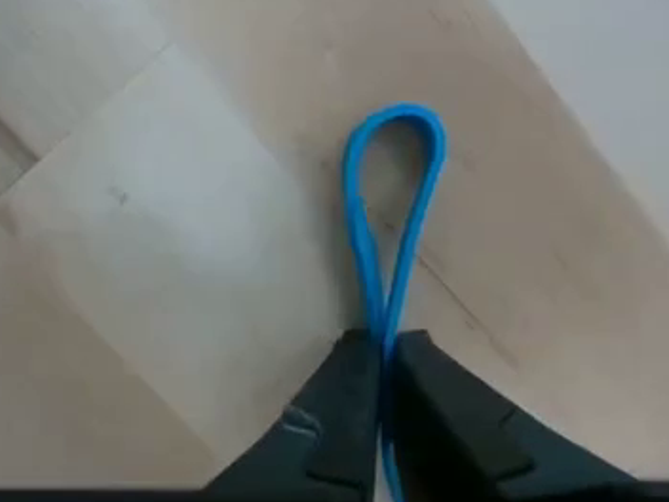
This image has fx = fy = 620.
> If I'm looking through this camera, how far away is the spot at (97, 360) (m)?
0.109
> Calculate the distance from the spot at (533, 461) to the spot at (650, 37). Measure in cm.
8.0
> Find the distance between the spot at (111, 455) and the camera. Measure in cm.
11.1
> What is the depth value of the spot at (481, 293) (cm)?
11.1
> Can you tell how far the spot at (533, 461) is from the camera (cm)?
6.3
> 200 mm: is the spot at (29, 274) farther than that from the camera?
No
